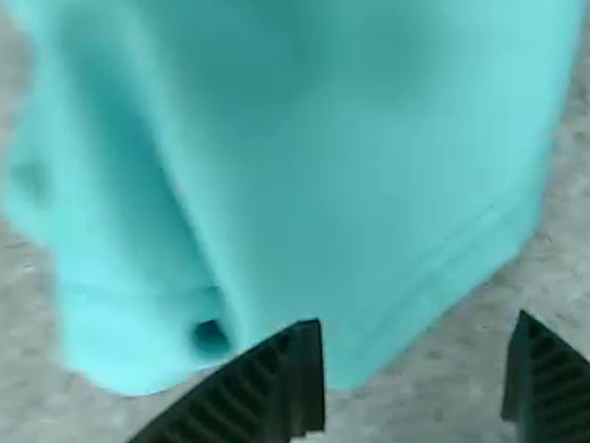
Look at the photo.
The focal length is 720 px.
(1) Taking 84mm as the threshold, is the teal shirt at (305, 75) beyond it from the camera? Answer yes or no.
Solution: Yes.
(2) Which is the more faraway one, the spot at pixel (550, 158) or the spot at pixel (104, 389)?
Solution: The spot at pixel (104, 389).
(3) Camera-to-spot at pixel (294, 290) range (millimetres)?
Solution: ~214mm.
(4) Roughly how far is the spot at pixel (294, 290) from the spot at pixel (78, 335) in the actual scene (millimetres)?
Solution: ~67mm.
(5) Straight-line distance, the spot at pixel (206, 10) to the teal shirt at (305, 75) (millimetres)?
Solution: ~31mm.
(6) Looking at this photo, is the spot at pixel (78, 335) or the spot at pixel (206, 10) farther from where the picture was taken?
Solution: The spot at pixel (78, 335).
